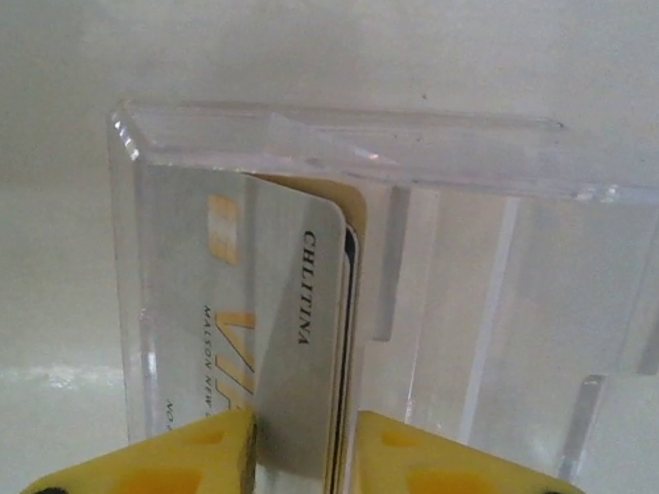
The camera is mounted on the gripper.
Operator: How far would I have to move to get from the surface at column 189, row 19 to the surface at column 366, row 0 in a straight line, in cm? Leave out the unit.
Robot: 3.5
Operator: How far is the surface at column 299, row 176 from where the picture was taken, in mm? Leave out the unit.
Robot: 74
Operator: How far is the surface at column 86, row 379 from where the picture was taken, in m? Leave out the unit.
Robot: 0.127
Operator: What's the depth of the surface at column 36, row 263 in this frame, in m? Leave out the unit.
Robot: 0.115
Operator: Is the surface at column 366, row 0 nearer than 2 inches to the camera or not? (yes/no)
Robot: no
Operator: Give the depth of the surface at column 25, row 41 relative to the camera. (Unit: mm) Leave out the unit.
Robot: 100
